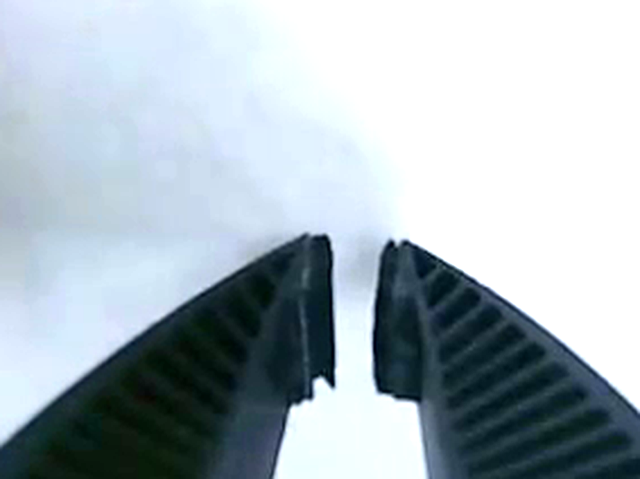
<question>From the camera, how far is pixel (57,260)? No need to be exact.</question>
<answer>14 cm</answer>
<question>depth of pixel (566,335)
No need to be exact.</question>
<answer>13 cm</answer>
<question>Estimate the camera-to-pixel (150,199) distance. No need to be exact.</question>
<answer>14 cm</answer>
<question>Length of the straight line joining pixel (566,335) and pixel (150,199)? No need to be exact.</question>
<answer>6 cm</answer>
